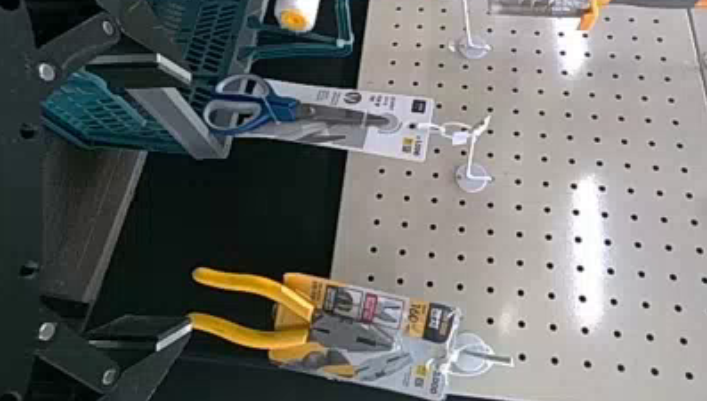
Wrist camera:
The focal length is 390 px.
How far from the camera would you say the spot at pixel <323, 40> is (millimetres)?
Depth: 424 mm.
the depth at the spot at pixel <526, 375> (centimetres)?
Depth: 34.0 cm.
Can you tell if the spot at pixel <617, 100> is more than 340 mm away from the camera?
Yes
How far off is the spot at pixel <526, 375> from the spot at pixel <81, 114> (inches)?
The distance is about 18.5 in.
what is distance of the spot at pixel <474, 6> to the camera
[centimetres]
That's 49.0 cm.
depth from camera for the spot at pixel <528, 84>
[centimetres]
It's 44.3 cm away.
